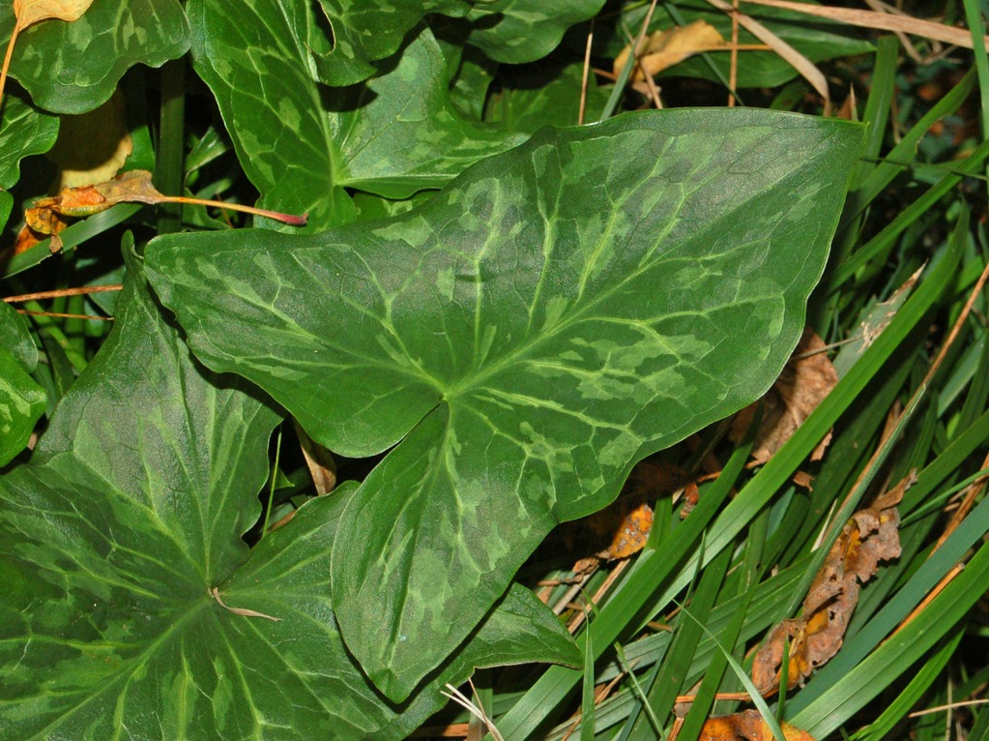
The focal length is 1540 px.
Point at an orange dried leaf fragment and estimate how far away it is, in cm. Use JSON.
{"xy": [832, 594], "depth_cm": 49.2}
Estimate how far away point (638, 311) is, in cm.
42.4
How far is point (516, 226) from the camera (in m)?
0.43
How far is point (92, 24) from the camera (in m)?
0.45
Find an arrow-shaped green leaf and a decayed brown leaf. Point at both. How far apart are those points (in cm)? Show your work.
Arrow-shaped green leaf: pixel (518, 342), depth: about 43.5 cm
Decayed brown leaf: pixel (104, 200), depth: about 47.7 cm
Difference in the image plane: about 13.5 cm
Depth difference = 47.7 - 43.5 = 4.2 cm
Total distance = sqrt(difference in the image plane^2 + depth difference^2) = sqrt(13.5^2 + 4.2^2) = 14.1 cm
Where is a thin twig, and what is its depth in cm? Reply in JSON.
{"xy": [586, 74], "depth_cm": 53.1}
